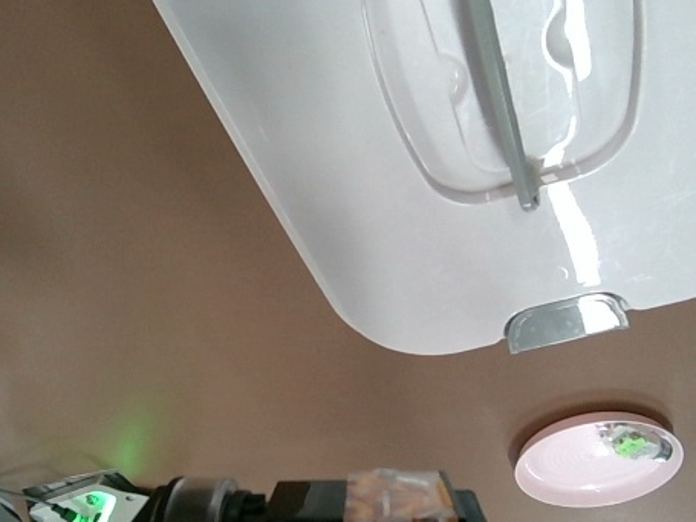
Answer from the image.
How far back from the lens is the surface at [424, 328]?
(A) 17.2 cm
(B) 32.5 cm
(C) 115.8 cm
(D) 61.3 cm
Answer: B
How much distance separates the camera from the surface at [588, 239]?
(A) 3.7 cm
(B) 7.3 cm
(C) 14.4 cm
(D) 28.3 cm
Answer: D
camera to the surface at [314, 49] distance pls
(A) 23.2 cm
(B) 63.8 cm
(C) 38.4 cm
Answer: A
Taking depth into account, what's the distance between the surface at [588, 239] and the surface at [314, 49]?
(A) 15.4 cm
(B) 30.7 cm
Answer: A
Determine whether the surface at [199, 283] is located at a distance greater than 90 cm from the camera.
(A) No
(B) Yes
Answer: A
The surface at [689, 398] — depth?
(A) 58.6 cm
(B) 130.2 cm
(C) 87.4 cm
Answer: A
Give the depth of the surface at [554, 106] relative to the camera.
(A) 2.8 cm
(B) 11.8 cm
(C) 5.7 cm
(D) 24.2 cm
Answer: D
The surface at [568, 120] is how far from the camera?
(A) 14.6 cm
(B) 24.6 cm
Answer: B
